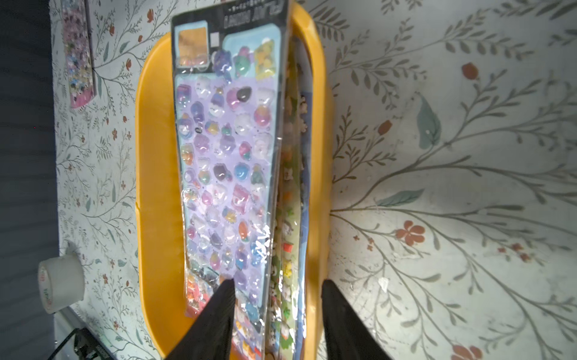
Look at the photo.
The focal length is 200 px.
Operator: Forward distance along the gripper's pointing direction, fingertips to the shallow mustard-yellow plastic storage tray near (159, 218)?
A. 4.6 cm B. 8.7 cm C. 2.4 cm
Robot: B
Operator: How far should the hand move laterally to line up with the shallow mustard-yellow plastic storage tray near (159, 218)?
A. right: 11.2 cm B. left: 11.2 cm
Robot: B
